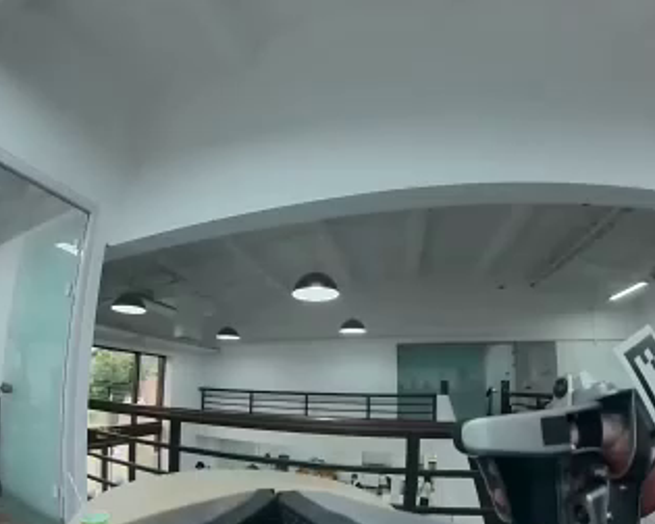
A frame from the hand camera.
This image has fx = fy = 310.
| relative depth the point at 148,190 wrt the table at 188,493 | 1.32m |
| depth at the point at 40,206 | 1.67m |
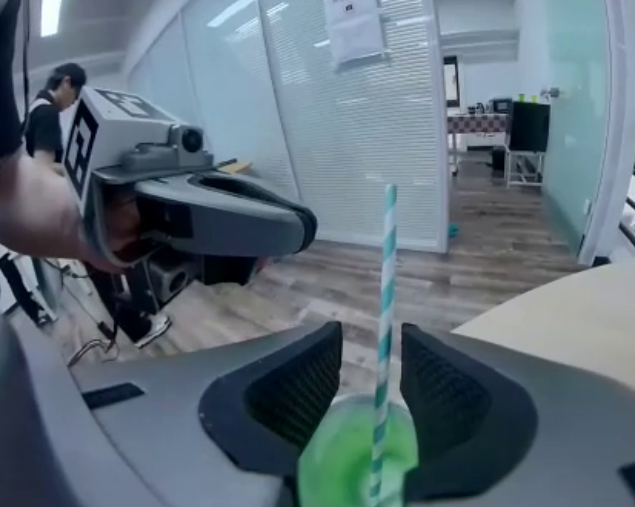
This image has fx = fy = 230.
| relative depth the point at 502,22 wrt the point at 480,254 | 0.26m |
| depth at the point at 282,139 | 1.60m |
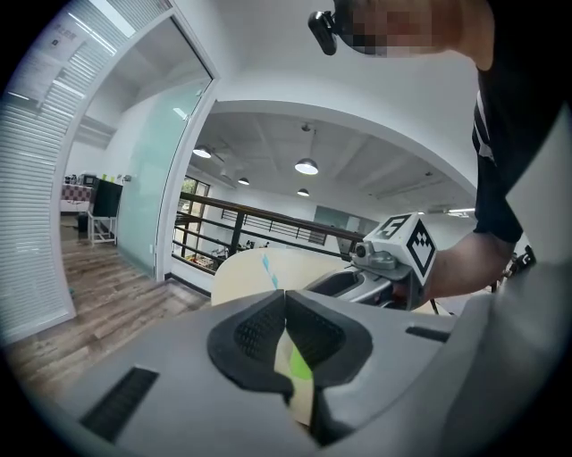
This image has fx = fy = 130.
| relative depth the point at 258,145 wrt the point at 340,128 | 1.59m |
| depth at the point at 253,126 | 3.40m |
